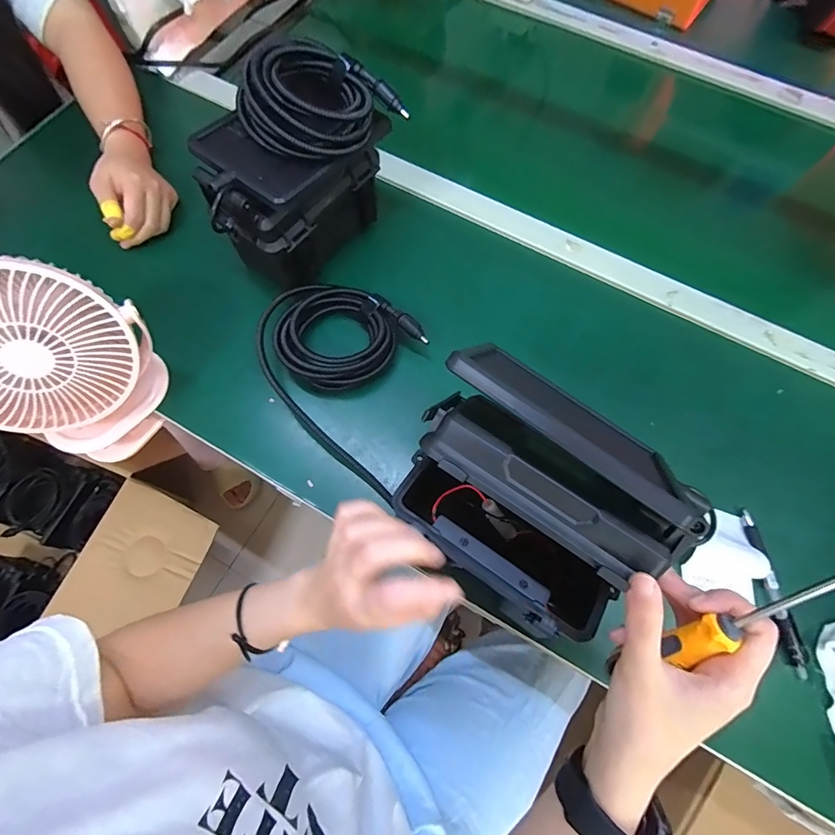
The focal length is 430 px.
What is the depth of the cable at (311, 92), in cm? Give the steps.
Edges: (235, 110), (407, 111)
Real span ≈ 16.0 cm
Span in the image = sqrt((407 - 235)^2 + (111 - 110)^2) = 172 px
Depth = focal length * real span / span in the image = 430 * 16.0 / 172 = 40.0 cm
